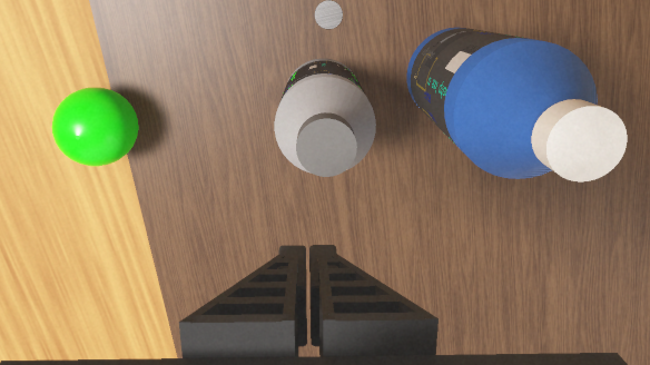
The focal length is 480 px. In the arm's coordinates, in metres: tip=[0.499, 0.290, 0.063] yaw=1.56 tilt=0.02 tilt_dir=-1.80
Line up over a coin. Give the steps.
Coin: pixel (328, 15)
Going straight down, the gripper lands at: (311, 162)
Gap right in the image ~ 0.012 m
Gap up in the image ~ 0.074 m
Image right, in the arm's axes = (cos(yaw), sin(yaw)) = (cos(1.56), sin(1.56)) = (0.011, 1.000)
Image up, in the arm's axes = (-sin(yaw), cos(yaw)) = (-1.000, 0.011)
Move = gap right * image right + gap up * image up = 0.012 * (0.011, 1.000) + 0.074 * (-1.000, 0.011) = (-0.074, 0.013) m
New position = tip + move = (0.499, 0.290) + (-0.074, 0.013) = (0.425, 0.303) m
Distance to move = sqrt((-0.074)**2 + 0.013**2) = 0.075 m
Already lined up (within 0.02 m)? 0.075 >= 0.02, so no
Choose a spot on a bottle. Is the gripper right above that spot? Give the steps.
Bottle: pixel (323, 117)
Going straight down, the gripper lands at: (311, 162)
Gap right in the image ~ 0.007 m
Gap up in the image ~ 0.029 m
Image right, in the arm's axes = (cos(yaw), sin(yaw)) = (cos(1.56), sin(1.56)) = (0.011, 1.000)
Image up, in the arm's axes = (-sin(yaw), cos(yaw)) = (-1.000, 0.011)
Move = gap right * image right + gap up * image up = 0.007 * (0.011, 1.000) + 0.029 * (-1.000, 0.011) = (-0.029, 0.007) m
New position = tip + move = (0.499, 0.290) + (-0.029, 0.007) = (0.470, 0.297) m
Distance to move = sqrt((-0.029)**2 + 0.007**2) = 0.030 m
Lined up (within 0.02 m)? 0.030 >= 0.02, so no
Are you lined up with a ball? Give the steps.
Ball: pixel (95, 126)
Going straight down, the gripper lands at: (311, 162)
Gap right in the image ~ -0.144 m
Gap up in the image ~ 0.005 m
Image right, in the arm's axes = (cos(yaw), sin(yaw)) = (cos(1.56), sin(1.56)) = (0.011, 1.000)
Image up, in the arm's axes = (-sin(yaw), cos(yaw)) = (-1.000, 0.011)
Move = gap right * image right + gap up * image up = -0.144 * (0.011, 1.000) + 0.005 * (-1.000, 0.011) = (-0.007, -0.144) m
New position = tip + move = (0.499, 0.290) + (-0.007, -0.144) = (0.492, 0.146) m
Distance to move = sqrt((-0.007)**2 + (-0.144)**2) = 0.144 m
Lined up (within 0.02 m)? 0.144 >= 0.02, so no
